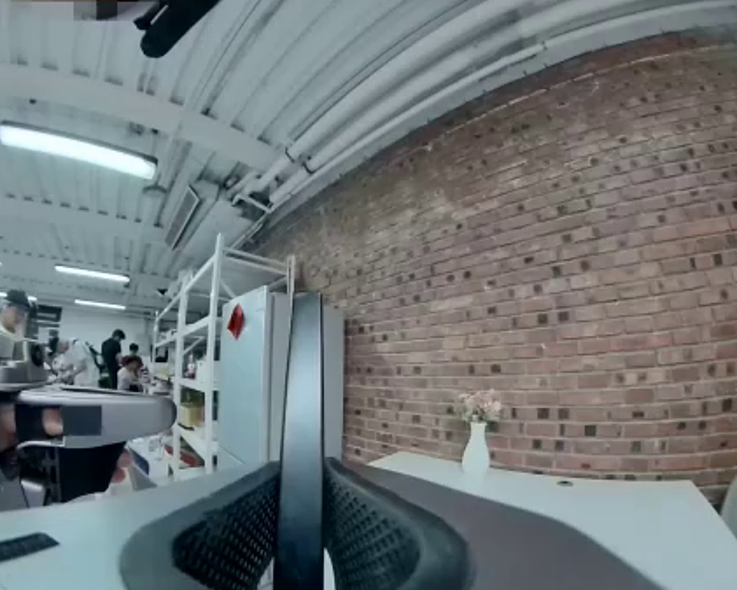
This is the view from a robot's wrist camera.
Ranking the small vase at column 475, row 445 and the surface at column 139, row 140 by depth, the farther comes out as the surface at column 139, row 140.
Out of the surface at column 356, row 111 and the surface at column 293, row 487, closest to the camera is the surface at column 293, row 487.
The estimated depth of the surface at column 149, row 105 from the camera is 1.3 m.
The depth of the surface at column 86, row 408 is 0.1 m.
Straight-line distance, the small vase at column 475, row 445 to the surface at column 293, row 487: 1.1 m.
